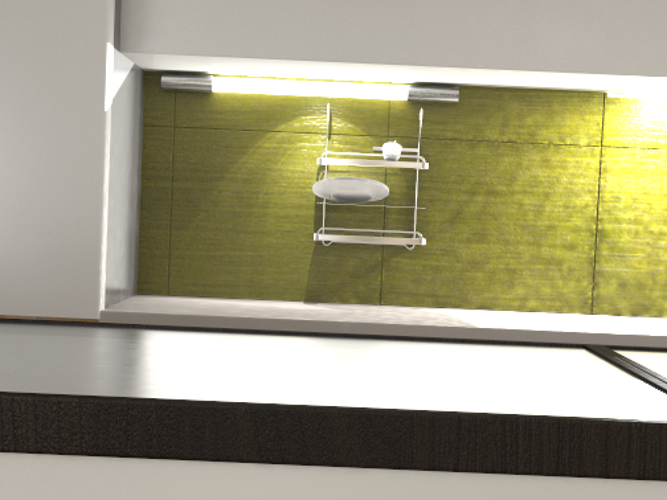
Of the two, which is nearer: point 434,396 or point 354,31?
point 434,396

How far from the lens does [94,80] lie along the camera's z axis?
2.40 metres

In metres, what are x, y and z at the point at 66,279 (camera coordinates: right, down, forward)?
(-0.55, 0.06, 2.41)

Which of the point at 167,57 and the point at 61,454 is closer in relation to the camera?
the point at 61,454

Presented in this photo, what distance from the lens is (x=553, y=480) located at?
3.51 ft

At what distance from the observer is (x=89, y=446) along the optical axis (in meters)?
1.06

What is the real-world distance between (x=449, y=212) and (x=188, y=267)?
653 mm

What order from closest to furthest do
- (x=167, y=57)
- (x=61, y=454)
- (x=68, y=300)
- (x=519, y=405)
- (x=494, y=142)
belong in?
(x=61, y=454), (x=519, y=405), (x=68, y=300), (x=167, y=57), (x=494, y=142)

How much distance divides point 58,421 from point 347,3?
1.64m

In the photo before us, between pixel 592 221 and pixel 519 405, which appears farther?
pixel 592 221

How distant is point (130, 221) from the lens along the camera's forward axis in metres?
2.75

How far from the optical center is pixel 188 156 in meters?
2.87

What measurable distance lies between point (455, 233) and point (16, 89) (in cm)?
110

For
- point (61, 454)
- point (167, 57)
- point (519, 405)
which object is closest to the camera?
point (61, 454)

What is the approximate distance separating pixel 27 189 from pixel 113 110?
0.81ft

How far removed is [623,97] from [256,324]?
110cm

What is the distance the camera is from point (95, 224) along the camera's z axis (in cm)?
241

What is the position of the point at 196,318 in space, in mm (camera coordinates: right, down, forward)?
(-283, 141, 2420)

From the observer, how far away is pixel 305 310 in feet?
8.71

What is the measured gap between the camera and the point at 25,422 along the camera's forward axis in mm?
1062

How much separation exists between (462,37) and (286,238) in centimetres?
68

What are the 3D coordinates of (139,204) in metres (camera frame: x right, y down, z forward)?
(-0.47, -0.11, 2.87)

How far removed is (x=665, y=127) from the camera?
9.41 ft
